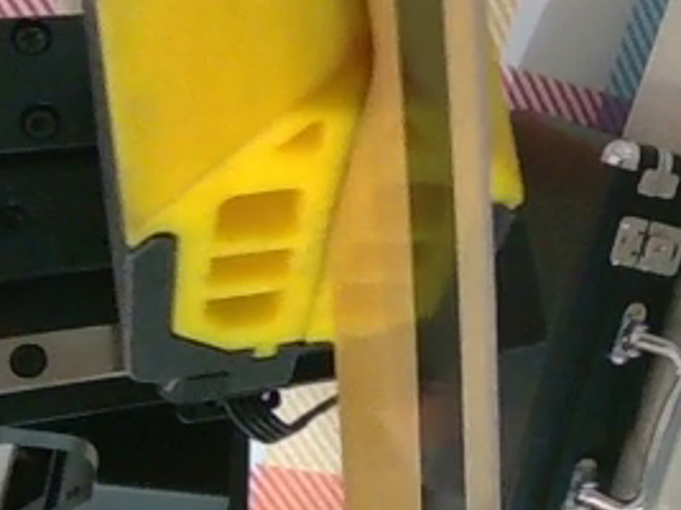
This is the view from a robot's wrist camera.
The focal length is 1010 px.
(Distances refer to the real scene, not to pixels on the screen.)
(1) Distance between the point at (649, 281) and the point at (161, 3) please
Solution: 18.8 in
(2) I want to know how far the point at (62, 263) is from the camera.
Solution: 6.7 in
(3) Tell me how far into the scene the point at (187, 174) sits, measured from the camera.
Solution: 4.4 in
(4) distance from the point at (39, 6) to the point at (439, 19)?
Solution: 24.4 in
